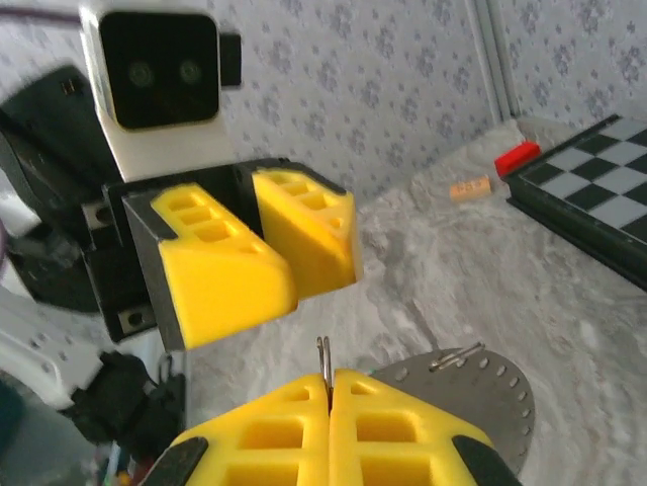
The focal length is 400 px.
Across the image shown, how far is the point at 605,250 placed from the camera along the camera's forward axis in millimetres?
416

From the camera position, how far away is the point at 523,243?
49.8 centimetres

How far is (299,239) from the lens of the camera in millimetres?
137

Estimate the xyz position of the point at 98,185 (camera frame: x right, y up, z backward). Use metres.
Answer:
(-0.118, 0.030, -0.205)

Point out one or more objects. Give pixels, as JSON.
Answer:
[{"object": "flat grey metal disc", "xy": [485, 400]}, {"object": "keyring", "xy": [324, 354]}]

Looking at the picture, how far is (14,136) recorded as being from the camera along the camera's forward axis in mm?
190

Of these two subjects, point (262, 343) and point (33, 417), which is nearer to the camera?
point (262, 343)

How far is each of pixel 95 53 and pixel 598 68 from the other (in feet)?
2.178

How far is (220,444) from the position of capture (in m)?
0.062

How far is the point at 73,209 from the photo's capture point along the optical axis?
21.0 cm

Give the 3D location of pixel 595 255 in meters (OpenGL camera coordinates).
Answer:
(0.298, -0.013, -0.430)

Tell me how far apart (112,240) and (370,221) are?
564 mm

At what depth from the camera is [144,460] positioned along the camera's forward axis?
1.580ft

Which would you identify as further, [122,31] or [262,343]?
[262,343]

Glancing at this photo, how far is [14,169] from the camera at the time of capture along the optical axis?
0.207 m

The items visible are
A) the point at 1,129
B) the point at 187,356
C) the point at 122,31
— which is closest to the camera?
the point at 122,31

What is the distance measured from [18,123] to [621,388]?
0.459 metres

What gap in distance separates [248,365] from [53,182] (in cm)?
41.5
